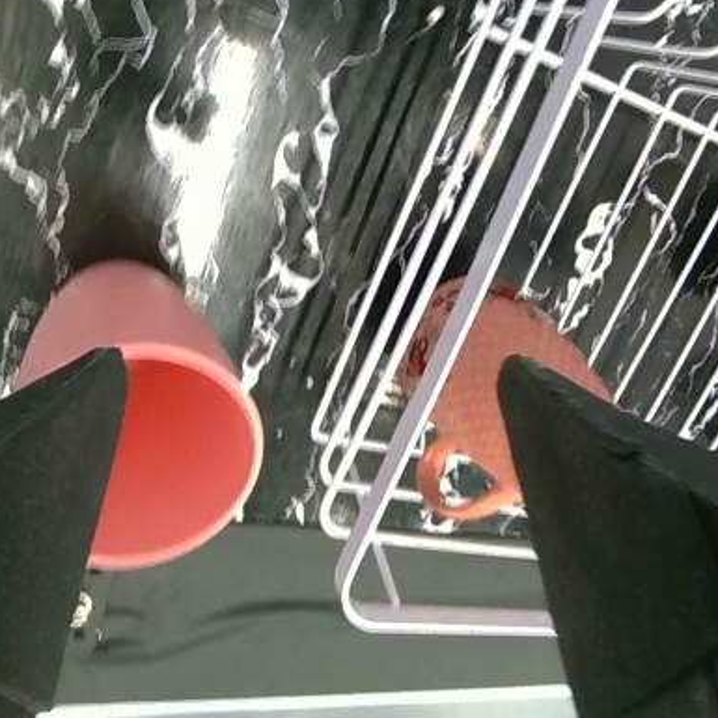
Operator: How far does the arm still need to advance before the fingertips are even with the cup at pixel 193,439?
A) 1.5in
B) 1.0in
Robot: A)
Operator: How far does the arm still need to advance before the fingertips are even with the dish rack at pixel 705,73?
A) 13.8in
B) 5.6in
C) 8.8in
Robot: C)
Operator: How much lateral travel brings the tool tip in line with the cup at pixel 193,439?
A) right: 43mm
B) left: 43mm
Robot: B)
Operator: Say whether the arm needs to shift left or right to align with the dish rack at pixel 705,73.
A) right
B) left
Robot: A)
